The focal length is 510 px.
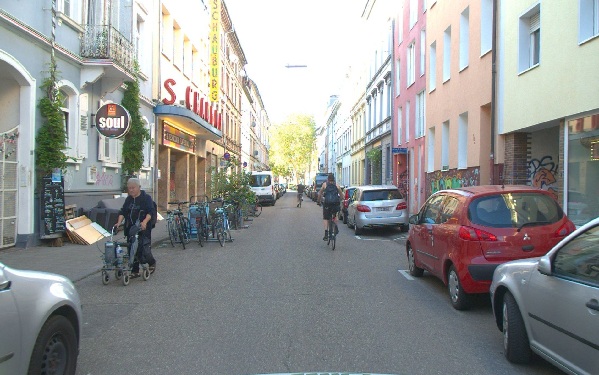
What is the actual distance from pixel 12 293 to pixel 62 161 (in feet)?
32.6

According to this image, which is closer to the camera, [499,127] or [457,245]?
[457,245]

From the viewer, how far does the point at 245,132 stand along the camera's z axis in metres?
61.6

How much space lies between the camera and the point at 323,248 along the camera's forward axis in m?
12.4

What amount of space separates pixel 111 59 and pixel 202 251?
5.73 metres

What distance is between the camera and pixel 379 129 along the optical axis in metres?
35.6

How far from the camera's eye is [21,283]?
314cm

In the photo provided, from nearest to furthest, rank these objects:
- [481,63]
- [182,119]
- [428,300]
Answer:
[428,300]
[481,63]
[182,119]

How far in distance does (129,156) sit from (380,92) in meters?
22.1

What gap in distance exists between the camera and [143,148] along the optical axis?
20.3 meters

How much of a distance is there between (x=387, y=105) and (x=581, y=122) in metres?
22.1

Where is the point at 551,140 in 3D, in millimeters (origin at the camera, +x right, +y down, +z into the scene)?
(6837, -1201, 13715)

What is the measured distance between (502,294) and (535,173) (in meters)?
9.99

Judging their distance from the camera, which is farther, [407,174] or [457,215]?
[407,174]

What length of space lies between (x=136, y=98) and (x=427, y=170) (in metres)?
12.3

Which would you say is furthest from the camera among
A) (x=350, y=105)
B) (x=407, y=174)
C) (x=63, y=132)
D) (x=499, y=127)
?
(x=350, y=105)

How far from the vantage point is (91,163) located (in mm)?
14806

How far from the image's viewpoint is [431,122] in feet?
70.9

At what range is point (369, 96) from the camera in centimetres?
3958

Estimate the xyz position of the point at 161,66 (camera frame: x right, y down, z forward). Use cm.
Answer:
(-587, -490, 2166)

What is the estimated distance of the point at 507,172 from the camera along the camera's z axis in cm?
1425

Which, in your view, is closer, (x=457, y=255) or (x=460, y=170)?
(x=457, y=255)

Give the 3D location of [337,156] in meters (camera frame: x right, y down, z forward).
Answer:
(5.13, -3.96, 68.97)
